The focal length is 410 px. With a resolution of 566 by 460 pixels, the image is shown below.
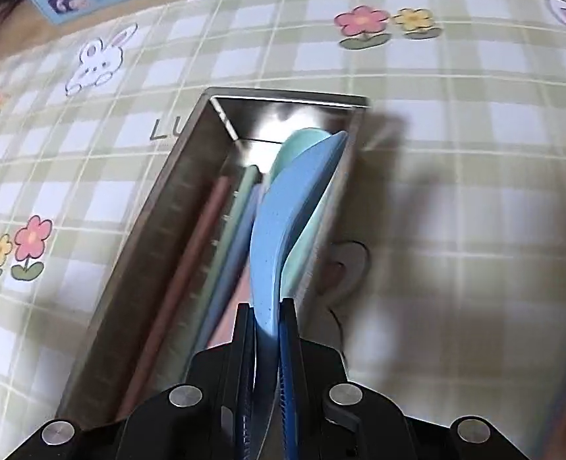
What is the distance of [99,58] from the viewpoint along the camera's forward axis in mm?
358

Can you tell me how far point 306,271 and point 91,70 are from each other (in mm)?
328

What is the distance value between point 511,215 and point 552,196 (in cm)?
2.9

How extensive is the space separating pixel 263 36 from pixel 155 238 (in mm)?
192

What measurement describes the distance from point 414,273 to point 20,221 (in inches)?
11.57

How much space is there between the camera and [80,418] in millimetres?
168

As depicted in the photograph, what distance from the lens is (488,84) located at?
0.226 meters

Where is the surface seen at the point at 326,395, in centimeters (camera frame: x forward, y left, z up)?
(7.9, -0.9, -3.4)

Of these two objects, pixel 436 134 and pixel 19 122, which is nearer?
pixel 436 134

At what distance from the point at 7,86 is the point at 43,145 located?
7.66 inches

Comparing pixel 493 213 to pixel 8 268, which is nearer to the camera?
pixel 493 213

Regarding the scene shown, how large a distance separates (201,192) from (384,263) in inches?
4.32

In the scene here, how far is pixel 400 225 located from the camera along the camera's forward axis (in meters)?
0.202

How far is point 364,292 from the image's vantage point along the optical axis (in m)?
0.193

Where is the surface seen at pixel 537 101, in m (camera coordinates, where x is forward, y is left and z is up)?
(0.212, -0.162, 0.079)

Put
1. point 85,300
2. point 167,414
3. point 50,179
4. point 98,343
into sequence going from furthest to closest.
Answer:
point 50,179 → point 85,300 → point 98,343 → point 167,414

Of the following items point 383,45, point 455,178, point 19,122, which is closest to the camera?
point 455,178

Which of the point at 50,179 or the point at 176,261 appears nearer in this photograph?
the point at 176,261

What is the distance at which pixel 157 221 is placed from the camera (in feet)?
0.663

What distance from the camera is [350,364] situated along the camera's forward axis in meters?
0.180

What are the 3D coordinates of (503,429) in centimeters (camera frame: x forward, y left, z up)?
(14.7, -9.9, -8.9)

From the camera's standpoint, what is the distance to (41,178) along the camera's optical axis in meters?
0.298

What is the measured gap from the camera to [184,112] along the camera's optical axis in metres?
0.282
